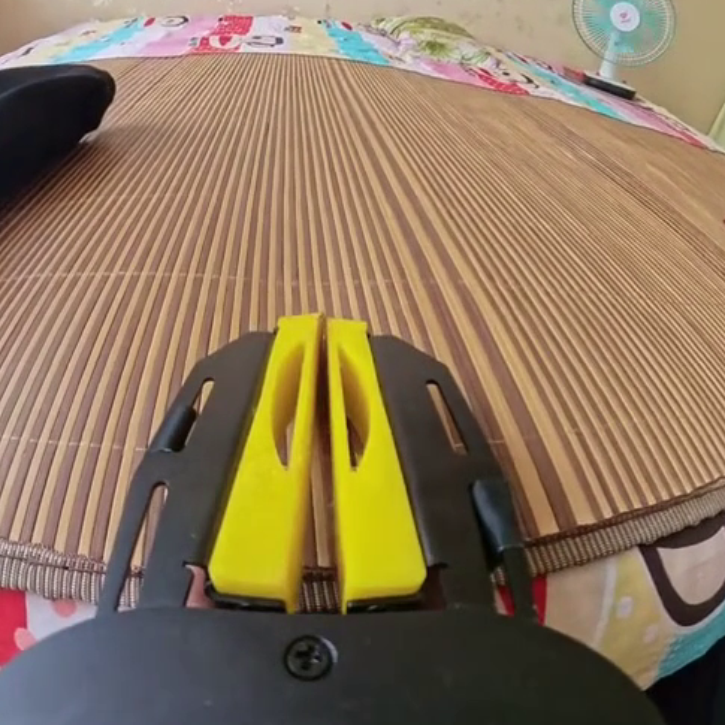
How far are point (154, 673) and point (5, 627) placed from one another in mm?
100

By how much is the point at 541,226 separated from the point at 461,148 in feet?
0.525

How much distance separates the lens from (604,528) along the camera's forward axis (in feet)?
0.450

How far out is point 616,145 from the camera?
0.601m

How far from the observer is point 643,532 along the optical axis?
5.42 inches

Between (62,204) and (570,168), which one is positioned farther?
(570,168)

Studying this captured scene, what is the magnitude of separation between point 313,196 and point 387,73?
21.70 inches

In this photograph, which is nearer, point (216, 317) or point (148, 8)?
point (216, 317)

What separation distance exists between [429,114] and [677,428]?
1.570 ft

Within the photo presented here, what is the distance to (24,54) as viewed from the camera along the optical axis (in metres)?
0.665

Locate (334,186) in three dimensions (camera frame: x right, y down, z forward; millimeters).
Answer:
(-20, -128, 289)

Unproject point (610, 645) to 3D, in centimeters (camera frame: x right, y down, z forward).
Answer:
(8.6, 9.7, 11.3)

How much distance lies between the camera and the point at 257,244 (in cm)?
22.5

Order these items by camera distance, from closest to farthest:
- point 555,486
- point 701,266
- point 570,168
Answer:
point 555,486 < point 701,266 < point 570,168

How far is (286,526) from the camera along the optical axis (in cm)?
7.1

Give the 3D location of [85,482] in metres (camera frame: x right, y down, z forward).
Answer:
(-0.090, 0.041, 0.117)

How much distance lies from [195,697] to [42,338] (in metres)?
0.172

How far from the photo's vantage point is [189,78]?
1.611ft

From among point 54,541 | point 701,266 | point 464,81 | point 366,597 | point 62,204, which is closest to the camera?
point 366,597

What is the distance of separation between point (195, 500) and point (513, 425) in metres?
0.128

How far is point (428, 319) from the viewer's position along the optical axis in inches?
7.91

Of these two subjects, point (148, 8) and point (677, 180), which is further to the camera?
point (148, 8)

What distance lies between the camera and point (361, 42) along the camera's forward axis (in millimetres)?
950
